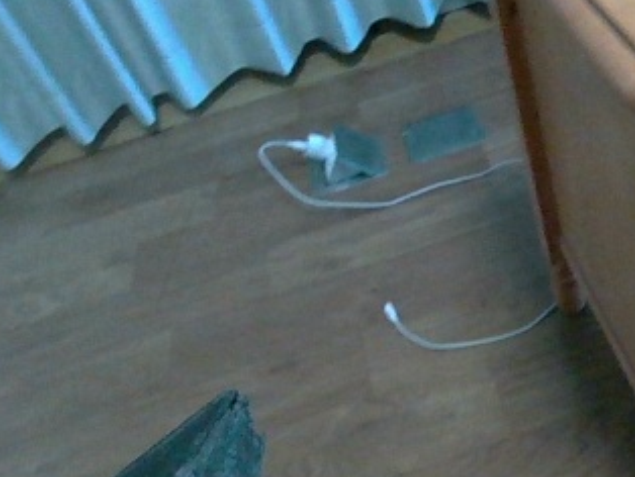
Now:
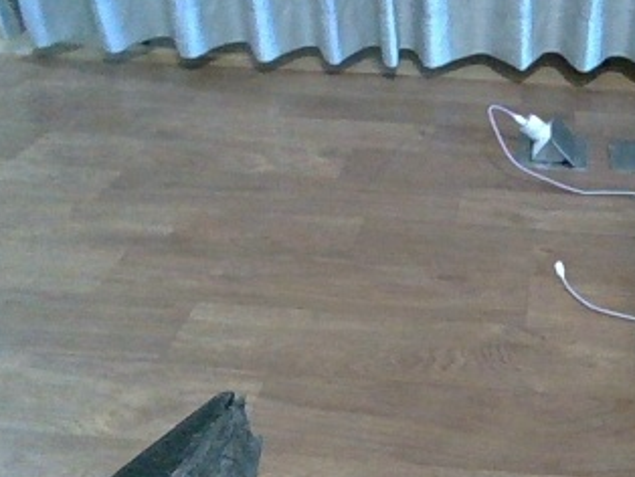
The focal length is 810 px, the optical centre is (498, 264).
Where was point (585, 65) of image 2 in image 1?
[349, 45]
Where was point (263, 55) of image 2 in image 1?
[7, 162]
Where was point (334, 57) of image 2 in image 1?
[84, 136]
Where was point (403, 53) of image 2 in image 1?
[158, 100]
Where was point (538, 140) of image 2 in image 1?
[327, 158]
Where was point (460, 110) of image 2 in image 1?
[238, 149]
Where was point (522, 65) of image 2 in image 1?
[286, 69]
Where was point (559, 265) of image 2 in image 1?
[388, 306]
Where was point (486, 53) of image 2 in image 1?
[245, 67]
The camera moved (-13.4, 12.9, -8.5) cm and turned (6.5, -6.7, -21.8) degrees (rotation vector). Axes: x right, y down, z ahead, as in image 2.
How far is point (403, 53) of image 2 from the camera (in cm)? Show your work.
Same point in image 1: (158, 100)
Lens distortion: small
With the camera's turn undone = (158, 100) rotated by (-6.5, 6.7, 21.8) degrees = (331, 106)
Parallax in x = 331 - 403 = -72 px
Pixels from centre = 331 - 498 = -167 px
Depth = (focal length * move right - pixels from centre * move ahead) / parallax = (810 * (-13.4) - (-167) * (-8.5)) / (-72) = (-10854 - 1419.5) / (-72) = -12273.5 / (-72) = 170.5 cm
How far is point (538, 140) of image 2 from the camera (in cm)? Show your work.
Same point in image 1: (327, 158)
Lens distortion: small
With the camera's turn undone = (327, 158) rotated by (-6.5, 6.7, 21.8) degrees = (456, 213)
Parallax in x = 456 - 538 = -82 px
Pixels from centre = 456 - 498 = -42 px
Depth = (focal length * move right - pixels from centre * move ahead) / parallax = (810 * (-13.4) - (-42) * (-8.5)) / (-82) = (-10854 - 357) / (-82) = -11211 / (-82) = 136.7 cm
